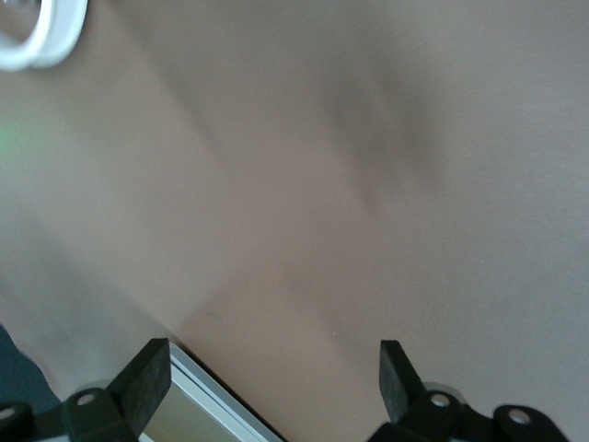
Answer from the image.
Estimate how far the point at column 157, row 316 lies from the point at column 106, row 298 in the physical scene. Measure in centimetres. 7.6 centimetres
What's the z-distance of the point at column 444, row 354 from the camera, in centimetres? 24.6 centimetres
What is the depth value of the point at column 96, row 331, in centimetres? 45.5 centimetres
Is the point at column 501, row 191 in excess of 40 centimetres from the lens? no
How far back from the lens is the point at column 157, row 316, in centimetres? 37.7 centimetres
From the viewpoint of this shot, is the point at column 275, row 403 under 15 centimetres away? no
